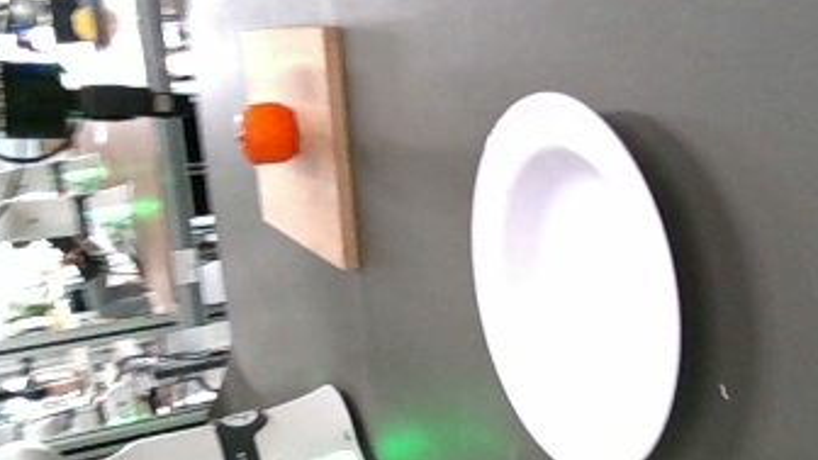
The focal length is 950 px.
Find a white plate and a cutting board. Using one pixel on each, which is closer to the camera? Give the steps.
White plate: pixel (570, 256), depth ~ 56.2 cm
Cutting board: pixel (290, 62), depth ~ 99.8 cm
Comparison: 56.2 < 99.8
Answer: white plate
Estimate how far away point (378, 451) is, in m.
1.000
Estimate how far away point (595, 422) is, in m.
0.540
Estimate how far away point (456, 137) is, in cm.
70.1
